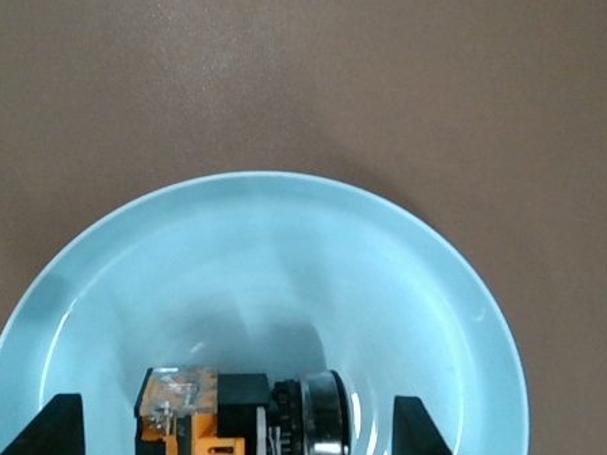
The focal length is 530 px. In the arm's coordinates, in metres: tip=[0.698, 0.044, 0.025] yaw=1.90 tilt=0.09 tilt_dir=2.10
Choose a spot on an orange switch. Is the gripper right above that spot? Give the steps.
Orange switch: at (241, 429)
Spot straight below the gripper: (238, 424)
Offset right in the picture ≈ 0.001 m
Offset up in the picture ≈ -0.003 m
Picture right, in the arm's axes = (cos(yaw), sin(yaw)) = (cos(1.90), sin(1.90)) = (-0.323, 0.946)
Picture up, in the arm's axes = (-sin(yaw), cos(yaw)) = (-0.946, -0.323)
Move = offset right · picture right + offset up · picture up = 0.001 · (-0.323, 0.946) + (-0.003) · (-0.946, -0.323) = (0.003, 0.002) m
Goal = tip + move = (0.698, 0.044) + (0.003, 0.002) = (0.701, 0.046) m
Distance to move = √(0.003² + 0.002²) = 0.004 m
Lined up (within 0.02 m)? 0.004 < 0.02, so yes
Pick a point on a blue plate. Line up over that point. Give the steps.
Blue plate: at (403, 262)
Spot straight below the gripper: (238, 424)
Offset right in the picture ≈ 0.061 m
Offset up in the picture ≈ 0.046 m
Picture right, in the arm's axes = (cos(yaw), sin(yaw)) = (cos(1.90), sin(1.90)) = (-0.323, 0.946)
Picture up, in the arm's axes = (-sin(yaw), cos(yaw)) = (-0.946, -0.323)
Move = offset right · picture right + offset up · picture up = 0.061 · (-0.323, 0.946) + 0.046 · (-0.946, -0.323) = (-0.063, 0.043) m
Goal = tip + move = (0.698, 0.044) + (-0.063, 0.043) = (0.635, 0.087) m
Distance to move = √((-0.063)² + 0.043²) = 0.076 m
Lined up already (within 0.02 m)? 0.076 ≥ 0.02, so no
